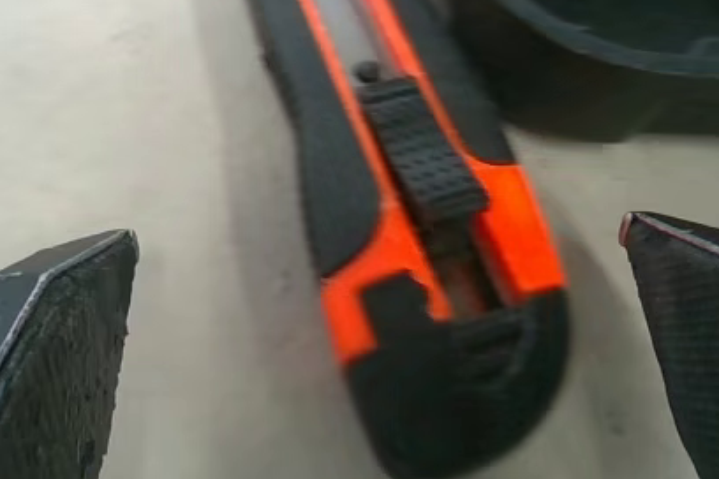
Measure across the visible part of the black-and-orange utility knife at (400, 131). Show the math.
True span: about 3.2 cm
Endpoints: (300, 158), (494, 108)
Apparent span = sqrt((494 - 300)^2 + (158 - 108)^2) = 200 px
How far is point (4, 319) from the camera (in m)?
0.068
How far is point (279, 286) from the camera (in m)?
0.108
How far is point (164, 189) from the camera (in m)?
0.116
